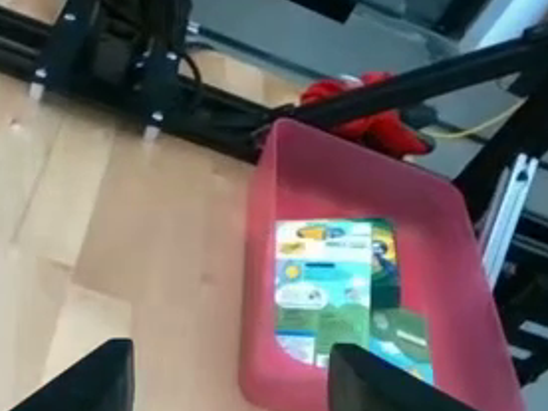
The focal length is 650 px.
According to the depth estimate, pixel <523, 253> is 27.9 inches from the camera.
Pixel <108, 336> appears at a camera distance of 16.2 inches.
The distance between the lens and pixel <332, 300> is 17.3 inches.
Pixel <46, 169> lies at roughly 19.5 inches from the camera.
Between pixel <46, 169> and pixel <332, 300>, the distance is 9.6 inches.
